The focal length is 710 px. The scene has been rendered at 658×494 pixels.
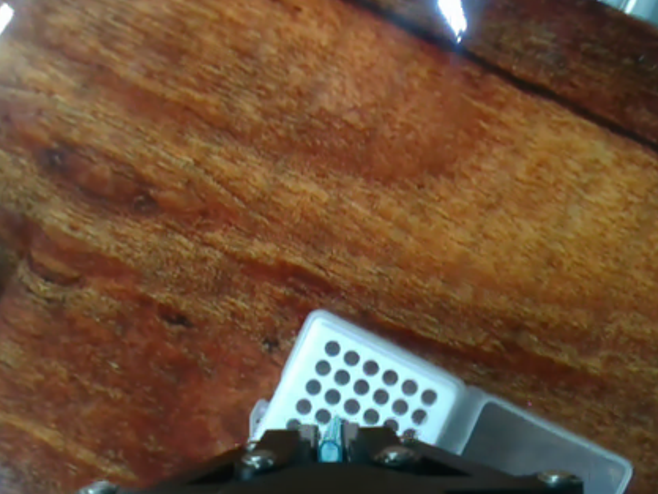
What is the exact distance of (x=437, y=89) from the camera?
409 millimetres

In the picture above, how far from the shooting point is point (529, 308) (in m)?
0.403

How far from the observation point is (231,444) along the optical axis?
406 mm

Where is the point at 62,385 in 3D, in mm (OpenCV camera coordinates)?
(-151, 79, 410)

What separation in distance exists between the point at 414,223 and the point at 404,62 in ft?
0.306

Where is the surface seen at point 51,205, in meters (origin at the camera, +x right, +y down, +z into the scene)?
(-0.160, -0.024, 0.414)

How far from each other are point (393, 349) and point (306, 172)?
0.385 ft

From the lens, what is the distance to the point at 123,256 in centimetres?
41.2

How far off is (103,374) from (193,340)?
55 millimetres

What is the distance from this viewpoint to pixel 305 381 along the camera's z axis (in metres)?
0.349

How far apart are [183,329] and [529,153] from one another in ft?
0.727

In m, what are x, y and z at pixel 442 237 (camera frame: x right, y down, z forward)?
(0.065, -0.005, 0.406)

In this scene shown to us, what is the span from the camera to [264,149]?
412 millimetres

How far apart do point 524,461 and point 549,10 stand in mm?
252

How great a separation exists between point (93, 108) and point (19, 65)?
50mm

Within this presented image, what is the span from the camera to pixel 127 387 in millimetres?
409

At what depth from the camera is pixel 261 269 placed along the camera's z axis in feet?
1.342

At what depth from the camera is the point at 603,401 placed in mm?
400
